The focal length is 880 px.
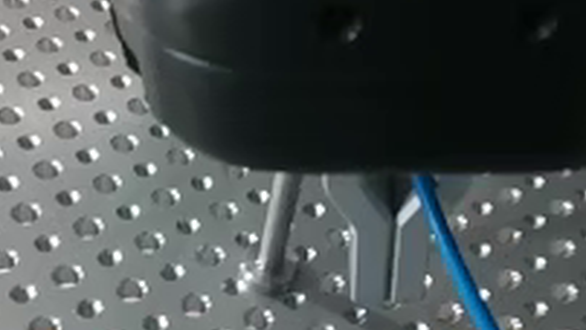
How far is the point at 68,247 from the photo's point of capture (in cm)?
28.0

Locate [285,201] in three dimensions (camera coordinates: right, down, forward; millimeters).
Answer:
(-2, 11, 256)

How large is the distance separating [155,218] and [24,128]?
0.059 meters

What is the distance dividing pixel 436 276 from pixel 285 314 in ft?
0.181

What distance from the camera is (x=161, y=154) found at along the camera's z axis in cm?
31.2

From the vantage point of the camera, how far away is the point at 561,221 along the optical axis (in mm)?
320

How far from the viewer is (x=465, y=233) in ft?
1.016

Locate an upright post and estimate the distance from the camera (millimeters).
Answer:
(279, 227), 264 millimeters

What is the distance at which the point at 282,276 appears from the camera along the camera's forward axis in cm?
28.2

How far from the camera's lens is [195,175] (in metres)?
0.309

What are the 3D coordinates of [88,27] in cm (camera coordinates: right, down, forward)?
(-8.0, -5.3, 35.3)

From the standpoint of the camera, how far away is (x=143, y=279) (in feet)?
0.905

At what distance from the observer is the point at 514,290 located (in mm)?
295

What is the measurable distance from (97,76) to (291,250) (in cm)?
10.4

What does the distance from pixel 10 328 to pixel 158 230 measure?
0.057 meters
